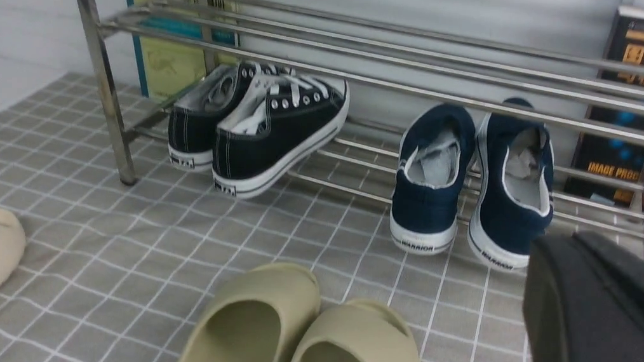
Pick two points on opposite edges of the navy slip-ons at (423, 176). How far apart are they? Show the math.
Physical size ≈ 6.7 cm
Edges: (396, 170), (462, 186)
Size in the image = √((462 - 396)² + (186 - 170)²) = 68 px
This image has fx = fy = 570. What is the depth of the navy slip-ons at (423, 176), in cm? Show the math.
Depth = focal length · physical size / size in the image = 570 · 6.7 / 68 = 56.2 cm
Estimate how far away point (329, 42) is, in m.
0.708
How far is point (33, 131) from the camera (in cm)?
93.1
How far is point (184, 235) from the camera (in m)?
0.714
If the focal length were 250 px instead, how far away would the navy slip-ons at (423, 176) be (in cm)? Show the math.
Depth = focal length · physical size / size in the image = 250 · 6.7 / 68 = 24.6 cm
